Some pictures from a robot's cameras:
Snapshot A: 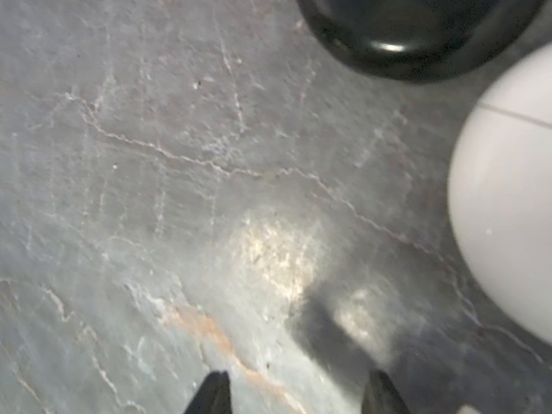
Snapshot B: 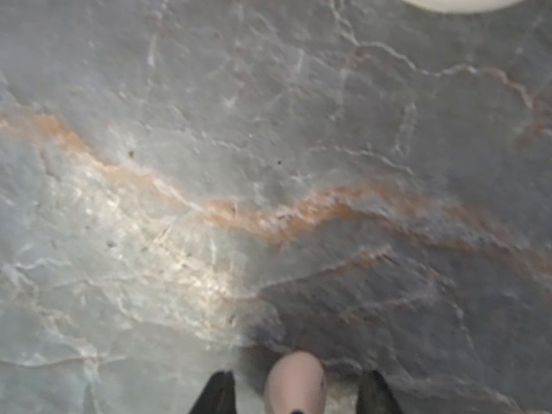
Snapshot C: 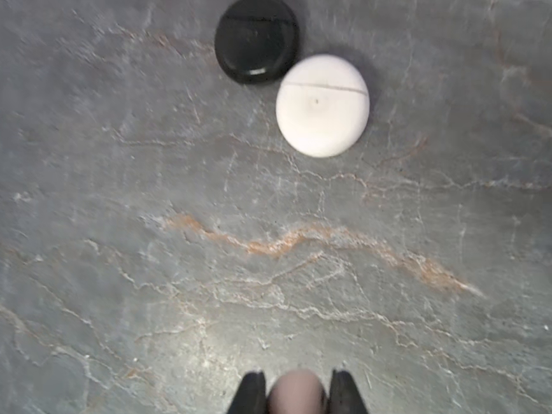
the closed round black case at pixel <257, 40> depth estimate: 22 centimeters
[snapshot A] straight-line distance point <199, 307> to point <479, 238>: 8 centimeters
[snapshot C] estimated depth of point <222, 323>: 25 centimeters
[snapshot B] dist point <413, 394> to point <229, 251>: 5 centimeters
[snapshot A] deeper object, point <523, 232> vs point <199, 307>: point <199, 307>
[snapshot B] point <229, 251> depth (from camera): 10 centimeters
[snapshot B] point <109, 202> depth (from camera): 10 centimeters
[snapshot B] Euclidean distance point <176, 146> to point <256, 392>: 6 centimeters
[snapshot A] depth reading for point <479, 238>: 7 centimeters
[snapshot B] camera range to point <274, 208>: 10 centimeters
